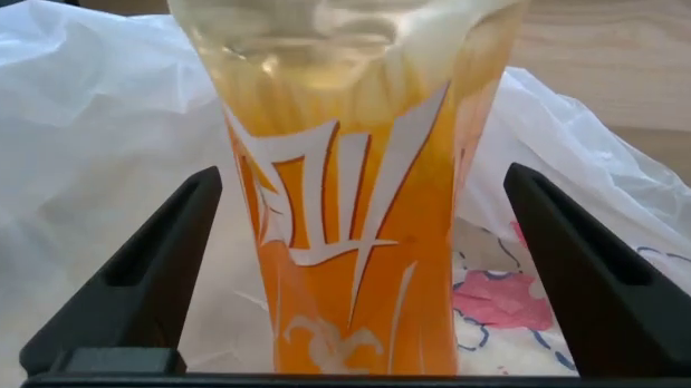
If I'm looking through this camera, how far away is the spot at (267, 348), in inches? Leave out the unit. 6.6
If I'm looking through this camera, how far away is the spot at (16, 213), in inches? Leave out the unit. 4.3
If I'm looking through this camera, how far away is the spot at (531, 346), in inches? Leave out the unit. 6.3
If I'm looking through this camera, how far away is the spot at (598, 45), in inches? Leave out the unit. 11.9
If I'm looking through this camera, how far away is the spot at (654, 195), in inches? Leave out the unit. 5.8
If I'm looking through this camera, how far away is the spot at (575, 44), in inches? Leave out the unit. 12.1
